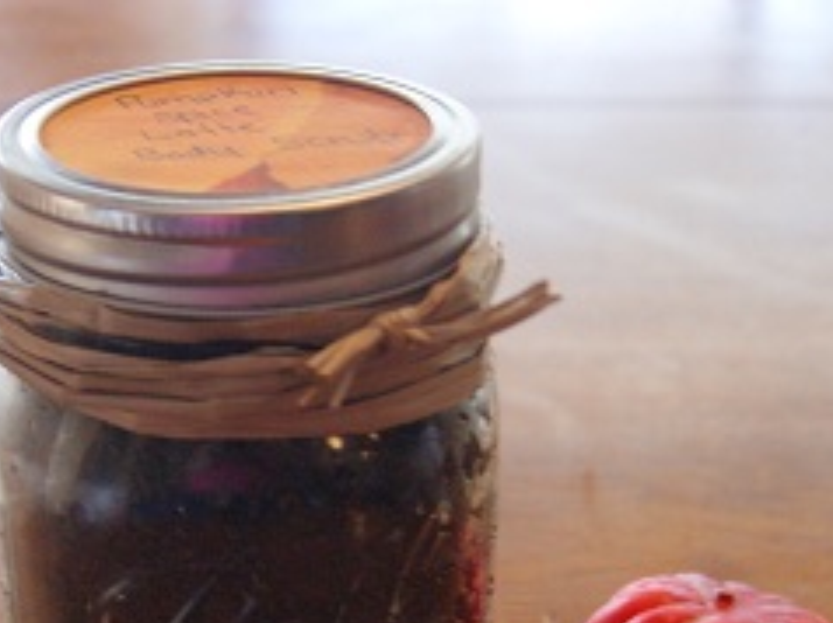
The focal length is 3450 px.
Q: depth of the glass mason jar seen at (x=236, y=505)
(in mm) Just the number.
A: 528
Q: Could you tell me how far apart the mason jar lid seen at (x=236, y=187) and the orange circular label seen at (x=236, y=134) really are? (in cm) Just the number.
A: 2.4
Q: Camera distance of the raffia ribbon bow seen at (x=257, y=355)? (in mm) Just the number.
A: 510
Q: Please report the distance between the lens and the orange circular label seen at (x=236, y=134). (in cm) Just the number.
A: 54.1
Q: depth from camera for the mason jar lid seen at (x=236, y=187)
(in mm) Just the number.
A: 520
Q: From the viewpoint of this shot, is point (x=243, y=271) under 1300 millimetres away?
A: Yep
